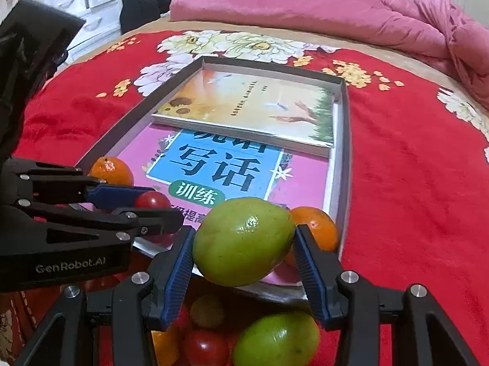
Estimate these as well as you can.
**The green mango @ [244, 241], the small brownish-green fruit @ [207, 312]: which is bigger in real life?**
the green mango

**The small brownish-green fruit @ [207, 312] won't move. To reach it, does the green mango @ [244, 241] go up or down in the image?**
down

